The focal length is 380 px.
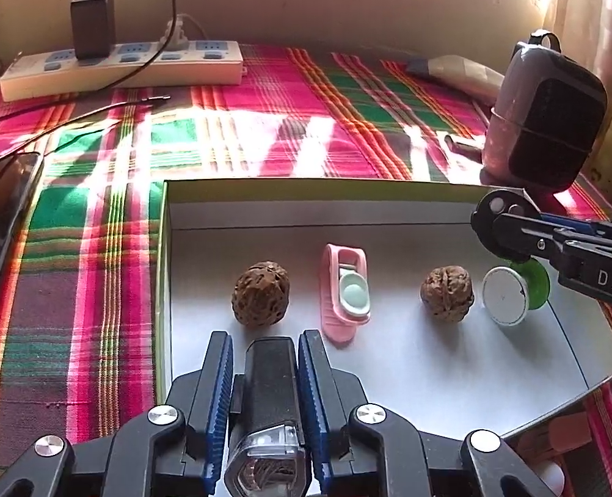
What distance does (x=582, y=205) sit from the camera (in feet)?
1.13

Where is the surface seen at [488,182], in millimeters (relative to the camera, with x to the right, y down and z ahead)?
(166, -58, 308)

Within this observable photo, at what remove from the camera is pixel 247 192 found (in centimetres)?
19.0

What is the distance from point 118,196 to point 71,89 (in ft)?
0.60

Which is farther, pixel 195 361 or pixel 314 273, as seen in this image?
pixel 314 273

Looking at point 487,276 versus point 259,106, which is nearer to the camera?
point 487,276

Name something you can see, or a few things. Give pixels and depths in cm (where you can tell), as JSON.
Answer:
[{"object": "plaid tablecloth", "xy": [51, 320], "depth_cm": 14.6}, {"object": "clear end cap", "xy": [269, 472]}, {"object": "green-and-white spool", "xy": [509, 293], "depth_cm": 18.4}, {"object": "brown walnut", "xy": [262, 293], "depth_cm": 14.9}, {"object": "mint disc", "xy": [347, 293], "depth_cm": 16.5}, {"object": "white tray", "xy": [418, 204], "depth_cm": 22.7}]

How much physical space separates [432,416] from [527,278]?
10.0 cm

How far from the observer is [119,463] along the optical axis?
2.29 inches

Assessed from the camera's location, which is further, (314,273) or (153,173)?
(153,173)

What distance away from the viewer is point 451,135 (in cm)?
34.2

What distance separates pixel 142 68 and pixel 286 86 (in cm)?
14.4

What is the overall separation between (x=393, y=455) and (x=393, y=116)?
0.35 meters

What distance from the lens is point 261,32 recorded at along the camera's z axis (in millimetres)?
456

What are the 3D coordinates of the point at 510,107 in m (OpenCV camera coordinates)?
(0.174, -0.116, 0.267)

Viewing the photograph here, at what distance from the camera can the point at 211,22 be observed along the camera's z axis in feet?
1.40

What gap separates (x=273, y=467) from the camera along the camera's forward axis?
8.3 cm

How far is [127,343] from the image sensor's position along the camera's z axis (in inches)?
5.89
